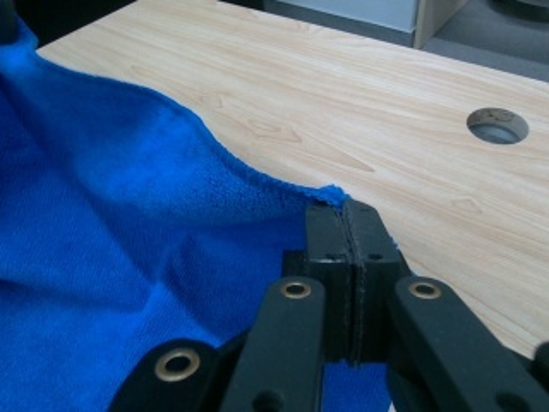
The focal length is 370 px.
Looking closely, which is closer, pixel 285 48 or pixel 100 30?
pixel 285 48

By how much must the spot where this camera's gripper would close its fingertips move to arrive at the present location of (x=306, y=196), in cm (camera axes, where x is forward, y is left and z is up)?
(1.4, 0.7, 1.0)

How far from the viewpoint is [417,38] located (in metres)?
1.423

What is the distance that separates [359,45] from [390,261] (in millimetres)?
401

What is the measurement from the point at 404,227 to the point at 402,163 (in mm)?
63

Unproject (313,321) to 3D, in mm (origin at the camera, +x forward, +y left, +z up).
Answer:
(60, -6, -19)

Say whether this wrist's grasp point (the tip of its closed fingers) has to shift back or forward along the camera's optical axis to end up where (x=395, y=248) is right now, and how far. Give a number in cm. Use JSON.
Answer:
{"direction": "back", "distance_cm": 3.0}

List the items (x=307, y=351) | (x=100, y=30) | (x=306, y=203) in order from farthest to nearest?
(x=100, y=30) > (x=306, y=203) > (x=307, y=351)

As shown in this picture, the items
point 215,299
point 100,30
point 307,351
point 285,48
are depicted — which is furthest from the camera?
point 100,30

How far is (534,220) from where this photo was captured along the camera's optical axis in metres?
0.242

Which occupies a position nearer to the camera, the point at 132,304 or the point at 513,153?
the point at 132,304

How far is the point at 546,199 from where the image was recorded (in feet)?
0.823

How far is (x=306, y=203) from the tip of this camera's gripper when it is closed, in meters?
0.019

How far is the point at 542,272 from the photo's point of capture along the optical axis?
0.715ft

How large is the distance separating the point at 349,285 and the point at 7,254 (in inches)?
10.23

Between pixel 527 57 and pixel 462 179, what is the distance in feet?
4.725

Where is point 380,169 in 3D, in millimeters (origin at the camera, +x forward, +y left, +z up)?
(293, -85, 29)

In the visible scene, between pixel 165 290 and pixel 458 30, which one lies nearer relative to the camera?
pixel 165 290

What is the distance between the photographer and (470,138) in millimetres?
300

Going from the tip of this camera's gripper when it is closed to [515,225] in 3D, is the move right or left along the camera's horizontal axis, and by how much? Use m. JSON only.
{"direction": "right", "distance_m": 0.147}

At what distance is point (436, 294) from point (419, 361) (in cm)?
1.4

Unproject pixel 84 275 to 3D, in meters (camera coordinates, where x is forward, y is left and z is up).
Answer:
(0.252, 0.122, -0.045)

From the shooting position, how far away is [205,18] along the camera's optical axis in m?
0.519

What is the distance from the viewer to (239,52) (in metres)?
0.445

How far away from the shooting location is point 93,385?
0.220m

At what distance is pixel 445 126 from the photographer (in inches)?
12.35

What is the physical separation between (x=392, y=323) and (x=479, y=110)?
1.038 ft
